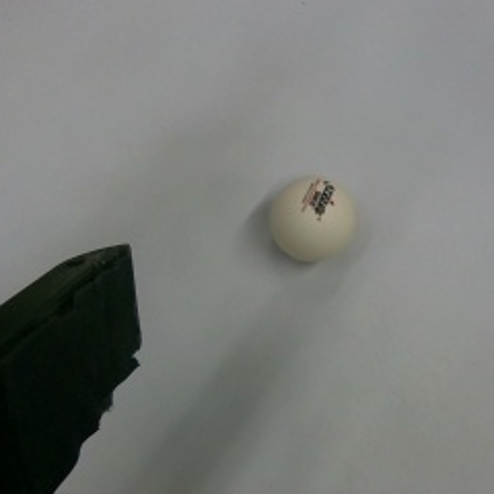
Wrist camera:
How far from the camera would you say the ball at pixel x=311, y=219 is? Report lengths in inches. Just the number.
7.6
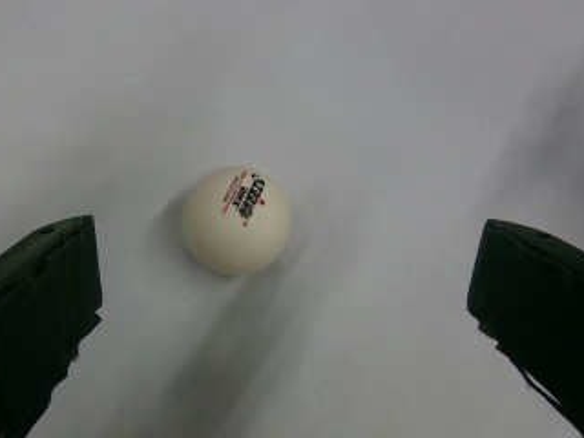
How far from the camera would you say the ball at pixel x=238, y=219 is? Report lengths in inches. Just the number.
5.0
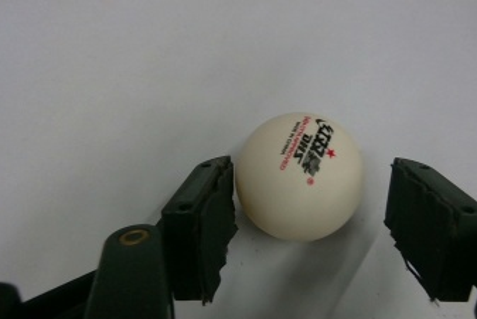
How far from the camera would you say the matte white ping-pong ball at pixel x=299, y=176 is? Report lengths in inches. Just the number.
3.1
